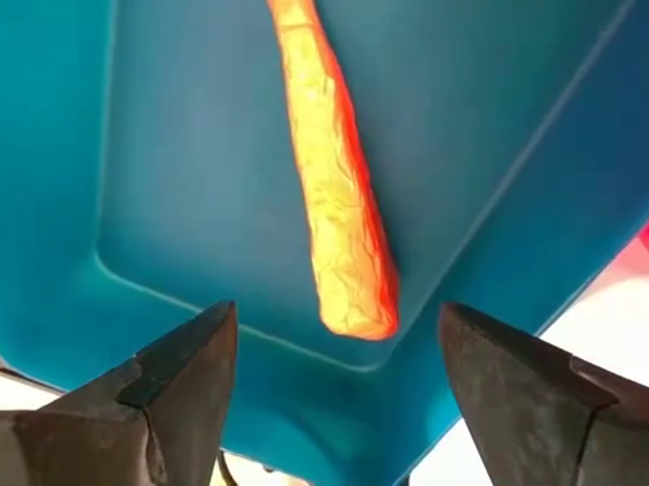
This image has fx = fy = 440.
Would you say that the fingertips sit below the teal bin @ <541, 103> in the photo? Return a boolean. True.
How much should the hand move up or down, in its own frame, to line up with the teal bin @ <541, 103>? You'd move 0.051 meters up.
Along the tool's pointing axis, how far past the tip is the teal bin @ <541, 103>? Close to 0.072 meters.
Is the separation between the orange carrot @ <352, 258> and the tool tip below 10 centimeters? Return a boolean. true
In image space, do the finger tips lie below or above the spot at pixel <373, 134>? In the frame, the finger tips are below the spot at pixel <373, 134>.
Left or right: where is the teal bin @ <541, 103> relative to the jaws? Right, that's it.
